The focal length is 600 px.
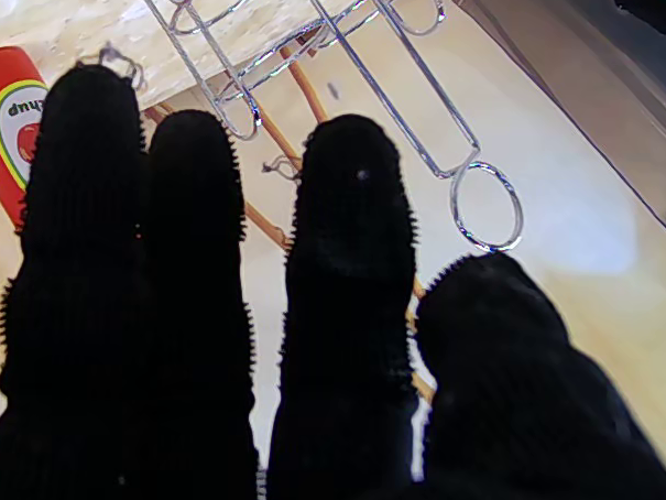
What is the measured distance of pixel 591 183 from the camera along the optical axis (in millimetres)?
730

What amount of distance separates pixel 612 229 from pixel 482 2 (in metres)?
0.30

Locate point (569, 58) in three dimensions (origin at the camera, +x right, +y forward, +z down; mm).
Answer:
(283, 795, -237)

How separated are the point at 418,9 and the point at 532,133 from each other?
187mm

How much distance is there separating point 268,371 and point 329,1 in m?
0.33

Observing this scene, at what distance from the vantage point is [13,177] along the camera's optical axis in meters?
0.23

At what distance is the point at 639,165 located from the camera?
772mm

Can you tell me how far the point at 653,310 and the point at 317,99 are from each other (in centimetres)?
41.1

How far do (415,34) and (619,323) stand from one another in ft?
1.18

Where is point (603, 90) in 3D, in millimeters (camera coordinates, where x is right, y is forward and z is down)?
(319, 796, -196)

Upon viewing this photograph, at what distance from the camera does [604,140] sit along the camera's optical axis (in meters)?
0.76

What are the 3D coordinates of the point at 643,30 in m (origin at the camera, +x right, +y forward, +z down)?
(0.406, 0.882, -0.298)

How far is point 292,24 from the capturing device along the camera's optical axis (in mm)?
527

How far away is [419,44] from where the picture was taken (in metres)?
0.68

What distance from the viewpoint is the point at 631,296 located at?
2.294 ft

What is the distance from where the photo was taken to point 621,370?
66.5 cm

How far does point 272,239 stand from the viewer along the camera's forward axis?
52.5cm
